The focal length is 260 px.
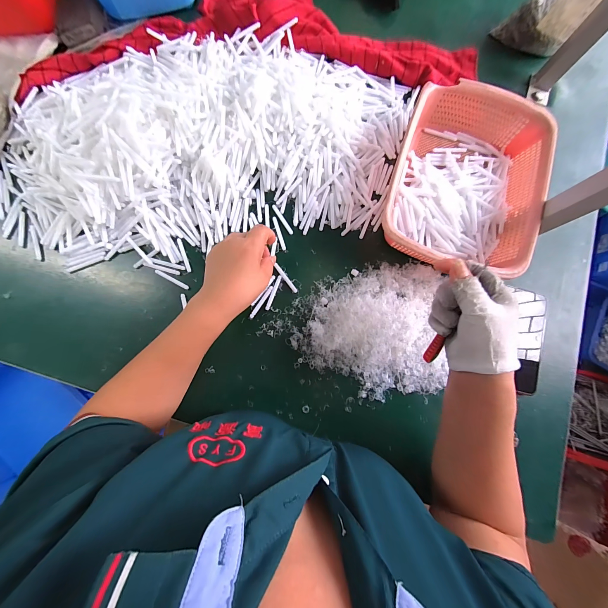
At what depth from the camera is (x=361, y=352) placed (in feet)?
1.278

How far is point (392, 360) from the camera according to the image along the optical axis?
0.396m

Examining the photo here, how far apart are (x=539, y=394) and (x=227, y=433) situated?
462 millimetres

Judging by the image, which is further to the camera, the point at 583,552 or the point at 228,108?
the point at 583,552

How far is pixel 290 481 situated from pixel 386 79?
24.75 inches

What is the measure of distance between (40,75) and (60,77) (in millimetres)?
27

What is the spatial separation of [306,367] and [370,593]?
0.262 meters

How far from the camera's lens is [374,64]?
472 millimetres

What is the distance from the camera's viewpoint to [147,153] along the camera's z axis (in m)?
0.401

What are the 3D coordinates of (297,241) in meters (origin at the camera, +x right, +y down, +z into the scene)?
(-0.011, -0.104, 0.438)

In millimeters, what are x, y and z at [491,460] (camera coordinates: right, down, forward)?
(198, 166, 280)

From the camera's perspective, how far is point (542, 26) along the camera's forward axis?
17.69 inches

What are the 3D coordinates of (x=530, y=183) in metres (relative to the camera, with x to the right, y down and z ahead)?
(0.348, -0.185, 0.405)

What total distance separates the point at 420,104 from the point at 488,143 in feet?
0.517

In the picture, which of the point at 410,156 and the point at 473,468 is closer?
the point at 473,468

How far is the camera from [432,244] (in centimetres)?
42.7

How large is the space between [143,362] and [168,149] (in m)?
0.328

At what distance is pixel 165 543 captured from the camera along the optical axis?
15.5 cm

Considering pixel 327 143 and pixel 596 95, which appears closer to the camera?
pixel 327 143

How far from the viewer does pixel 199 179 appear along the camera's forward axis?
1.399 ft

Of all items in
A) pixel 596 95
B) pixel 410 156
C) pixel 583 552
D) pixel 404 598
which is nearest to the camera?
pixel 404 598

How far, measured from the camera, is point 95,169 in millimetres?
389

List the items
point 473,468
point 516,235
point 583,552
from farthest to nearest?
point 583,552, point 516,235, point 473,468
